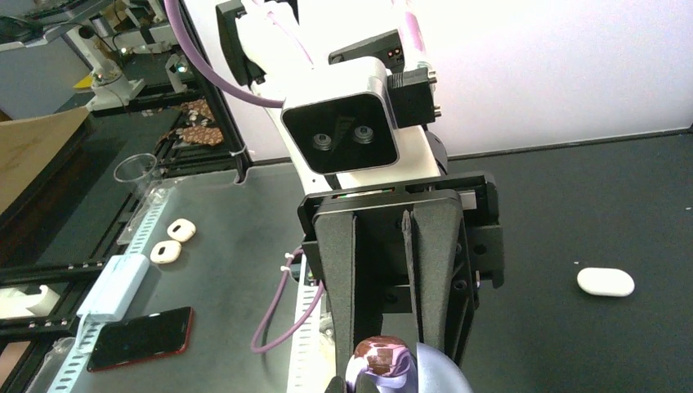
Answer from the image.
Q: how far the spot at x=409, y=232 from the spot at x=424, y=315
Report lengths in inches. Leave out the unit.
A: 1.3
Q: Taking the spot at x=310, y=338 as the closer one, how much farther is the spot at x=280, y=179? Report lengths in inches. Leave out the unit.
A: 10.8
Q: Depth of the spot at x=587, y=116 from the viewer? Report lengths in inches. Leave out the unit.
A: 30.0
Q: Relative to the camera, is the spot at x=149, y=35 nearer than the spot at x=102, y=189? Return a boolean.
A: true
Q: What's the camera's distance to the spot at x=424, y=315? Report lengths in inches. Leave out the unit.
A: 5.2
Q: What's the depth to the spot at x=409, y=232? Report lengths in inches. Leave out the unit.
A: 5.7
